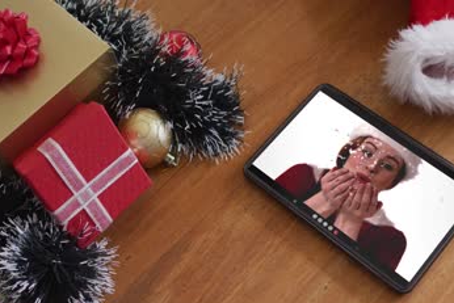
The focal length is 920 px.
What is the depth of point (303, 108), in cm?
106.6
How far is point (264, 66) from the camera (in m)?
1.098
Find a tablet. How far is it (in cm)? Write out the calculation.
Location: (365, 186)
Edge pixels: (276, 131), (449, 239)
Span in pixels = sqrt((449 - 276)^2 + (239 - 131)^2) = 204 px
Actual span ≈ 22.9 cm
Distance from the camera = focal length * actual span / span in pixels = 920 * 22.9 / 204 = 103.3 cm
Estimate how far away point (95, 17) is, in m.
1.035
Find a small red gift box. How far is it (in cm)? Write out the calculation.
Location: (84, 172)
Edge pixels: (68, 114), (100, 232)
Span in pixels = sqrt((100 - 68)^2 + (232 - 114)^2) = 122 px
Actual span ≈ 13.0 cm
Distance from the camera = focal length * actual span / span in pixels = 920 * 13.0 / 122 = 98.0 cm
